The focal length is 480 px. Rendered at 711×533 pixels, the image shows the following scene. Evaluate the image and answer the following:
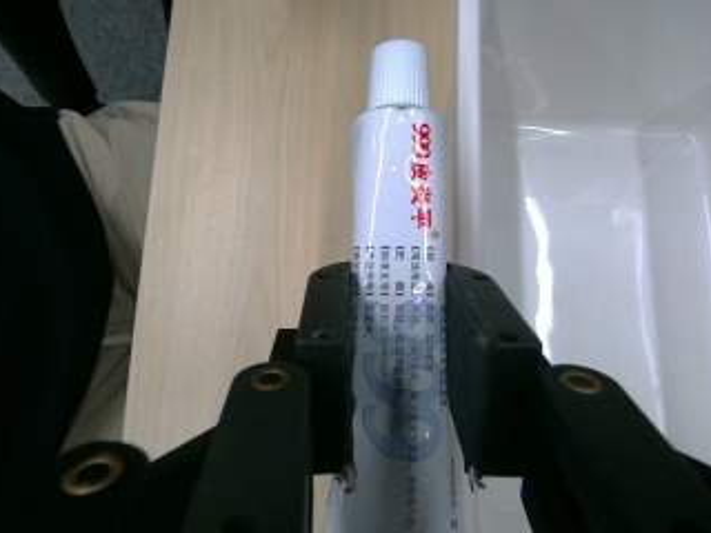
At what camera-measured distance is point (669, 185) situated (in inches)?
11.21

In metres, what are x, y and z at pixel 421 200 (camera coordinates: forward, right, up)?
(0.087, 0.012, 0.012)

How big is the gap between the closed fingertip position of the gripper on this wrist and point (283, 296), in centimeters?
17.2

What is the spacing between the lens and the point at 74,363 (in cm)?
33.3

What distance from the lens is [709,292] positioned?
27.1 centimetres

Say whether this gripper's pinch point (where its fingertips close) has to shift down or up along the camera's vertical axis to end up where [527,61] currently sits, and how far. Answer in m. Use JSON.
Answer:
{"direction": "up", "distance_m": 0.104}

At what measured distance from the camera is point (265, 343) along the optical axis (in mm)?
270

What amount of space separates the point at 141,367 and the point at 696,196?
0.334 metres

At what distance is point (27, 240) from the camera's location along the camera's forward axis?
323 mm

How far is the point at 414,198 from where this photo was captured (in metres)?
0.087

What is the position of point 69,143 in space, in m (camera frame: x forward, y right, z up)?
(0.386, -0.232, 0.100)

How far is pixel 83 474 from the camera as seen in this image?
5.2cm

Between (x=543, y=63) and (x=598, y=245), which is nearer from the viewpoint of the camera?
(x=543, y=63)

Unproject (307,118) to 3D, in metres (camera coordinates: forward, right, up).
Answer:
(0.302, -0.030, 0.093)

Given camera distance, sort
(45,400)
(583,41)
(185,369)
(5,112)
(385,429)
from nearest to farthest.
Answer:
(385,429) < (583,41) < (185,369) < (45,400) < (5,112)

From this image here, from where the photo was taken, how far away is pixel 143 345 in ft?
0.884

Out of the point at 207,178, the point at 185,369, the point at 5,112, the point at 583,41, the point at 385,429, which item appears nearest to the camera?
the point at 385,429

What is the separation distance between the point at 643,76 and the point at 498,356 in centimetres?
24.3

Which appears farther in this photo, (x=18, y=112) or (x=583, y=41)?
(x=18, y=112)

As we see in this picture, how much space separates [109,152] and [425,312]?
38.0 centimetres

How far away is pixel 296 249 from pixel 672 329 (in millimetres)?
214

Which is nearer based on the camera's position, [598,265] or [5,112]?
[598,265]

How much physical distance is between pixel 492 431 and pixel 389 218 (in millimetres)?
39

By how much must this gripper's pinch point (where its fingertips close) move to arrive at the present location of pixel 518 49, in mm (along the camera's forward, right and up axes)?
(110, 68, 106)

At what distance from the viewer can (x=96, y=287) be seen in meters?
0.353

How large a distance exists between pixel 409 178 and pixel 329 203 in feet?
0.670

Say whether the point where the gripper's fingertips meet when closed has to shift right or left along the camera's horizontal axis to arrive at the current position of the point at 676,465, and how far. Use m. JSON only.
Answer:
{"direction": "right", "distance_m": 0.026}
